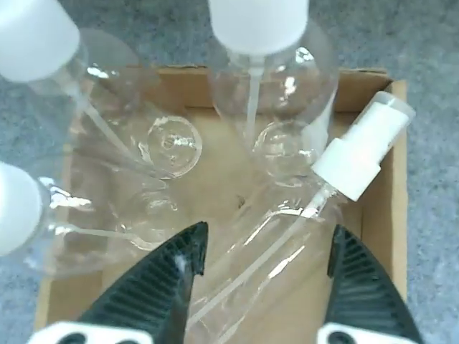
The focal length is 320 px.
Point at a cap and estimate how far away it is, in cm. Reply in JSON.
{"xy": [348, 165], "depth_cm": 12.4}
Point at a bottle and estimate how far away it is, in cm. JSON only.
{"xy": [242, 268], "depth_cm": 16.9}
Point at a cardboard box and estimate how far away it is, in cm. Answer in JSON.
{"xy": [376, 218], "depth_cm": 14.3}
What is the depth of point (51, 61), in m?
0.082
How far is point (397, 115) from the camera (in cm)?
12.3
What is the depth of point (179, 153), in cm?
18.7
